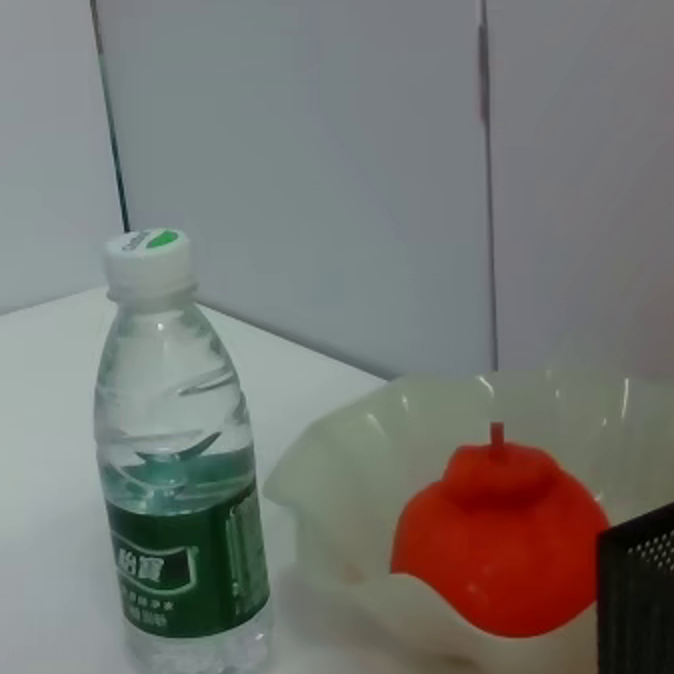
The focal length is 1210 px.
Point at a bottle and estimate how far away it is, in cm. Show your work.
Location: (181, 495)
Edges: (99, 470), (254, 453)
Size in the image = √((254 - 99)² + (470 - 453)²) = 156 px
Physical size ≈ 5.9 cm
Depth = focal length · physical size / size in the image = 1210 · 5.9 / 156 = 45.8 cm
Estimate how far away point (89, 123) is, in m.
0.95
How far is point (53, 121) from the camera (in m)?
0.94
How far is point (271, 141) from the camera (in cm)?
78.0
